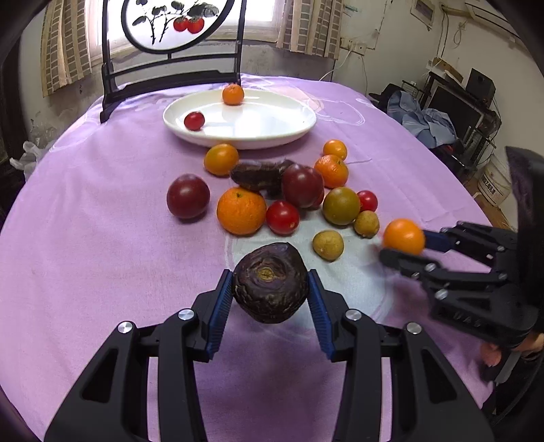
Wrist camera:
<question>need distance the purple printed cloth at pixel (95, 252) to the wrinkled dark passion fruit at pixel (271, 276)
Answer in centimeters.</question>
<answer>17.4cm</answer>
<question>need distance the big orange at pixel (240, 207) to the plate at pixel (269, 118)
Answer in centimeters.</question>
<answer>24.9cm</answer>
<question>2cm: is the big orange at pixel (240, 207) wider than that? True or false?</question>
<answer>true</answer>
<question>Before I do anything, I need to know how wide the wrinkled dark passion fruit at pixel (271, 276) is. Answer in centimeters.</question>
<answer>4.2cm</answer>
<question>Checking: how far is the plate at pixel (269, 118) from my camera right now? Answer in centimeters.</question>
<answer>34.4cm</answer>
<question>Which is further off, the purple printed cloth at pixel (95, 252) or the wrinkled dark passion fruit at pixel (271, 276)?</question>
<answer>the purple printed cloth</answer>
